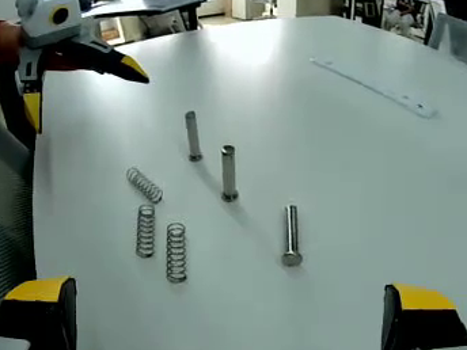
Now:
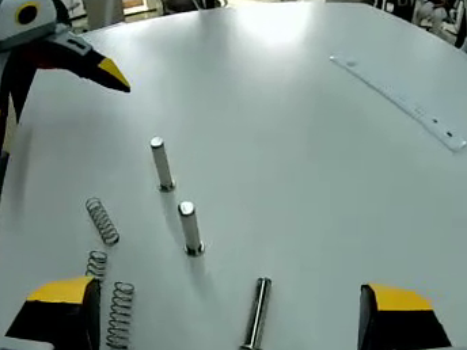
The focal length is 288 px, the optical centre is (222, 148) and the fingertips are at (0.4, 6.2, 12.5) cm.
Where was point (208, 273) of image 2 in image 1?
[244, 212]
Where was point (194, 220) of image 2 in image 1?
[232, 163]
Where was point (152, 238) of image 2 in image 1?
[192, 193]
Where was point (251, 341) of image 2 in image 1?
[291, 248]
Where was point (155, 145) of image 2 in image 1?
[188, 115]
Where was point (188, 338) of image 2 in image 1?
[237, 260]
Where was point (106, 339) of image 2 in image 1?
[165, 273]
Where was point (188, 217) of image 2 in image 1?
[227, 159]
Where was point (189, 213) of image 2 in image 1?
[228, 153]
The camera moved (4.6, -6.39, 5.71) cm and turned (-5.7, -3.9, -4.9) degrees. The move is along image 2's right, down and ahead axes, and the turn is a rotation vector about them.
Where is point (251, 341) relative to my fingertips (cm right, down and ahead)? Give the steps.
In image 1: (291, 248)
Lens distortion: too large to triangulate
Estimated depth ≈ 16.6 cm
Right of the camera ≈ 2.0 cm
Down from the camera ≈ 13.3 cm
From the fingertips = (right, down, depth) - fingertips = (2.0, 13.3, 16.6) - (0.4, 6.2, 12.5) = (1.6, 7.1, 4.1) cm
Is that point where the fingertips would close? no
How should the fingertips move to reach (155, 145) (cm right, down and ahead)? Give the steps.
In image 1: (188, 115)
Lens distortion: small
With the camera's turn undone = (188, 115) rotated by (5.7, 3.9, 4.9) degrees = (212, 84)
Disparity in y = 84 - 145 = -61 px
Pixels from centre = 84 - 148 = -64 px
Depth = (focal length * move down - pixels from centre * move ahead) / disparity = (288 * (-6.39) - (-64) * 5.71) / (-61) = (-1840.32 - (-365.44)) / (-61) = -1474.88 / (-61) = 24.2 cm
Right of the camera ≈ -5.8 cm
Down from the camera ≈ -0.2 cm
From the fingertips = (right, down, depth) - fingertips = (-5.8, -0.2, 24.2) - (0.4, 6.2, 12.5) = (-6.2, -6.4, 11.7) cm
Is that point where the fingertips would close? no
